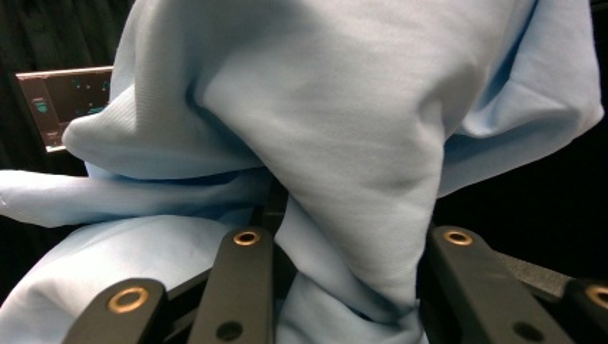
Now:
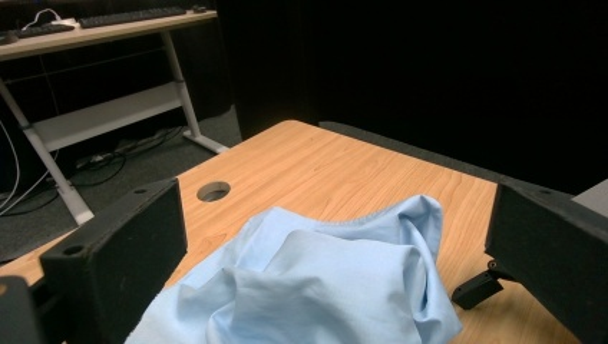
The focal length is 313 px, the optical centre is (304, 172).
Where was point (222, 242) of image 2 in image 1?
out of view
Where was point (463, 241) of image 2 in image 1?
out of view
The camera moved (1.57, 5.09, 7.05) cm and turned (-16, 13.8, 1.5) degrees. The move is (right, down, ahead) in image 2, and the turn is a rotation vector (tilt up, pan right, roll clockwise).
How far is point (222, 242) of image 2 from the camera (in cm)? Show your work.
Match in image 1: out of view, so can't triangulate
Depth ≈ 37.8 cm
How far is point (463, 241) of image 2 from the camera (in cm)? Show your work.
Match in image 1: out of view, so can't triangulate
Depth ≈ 35.5 cm
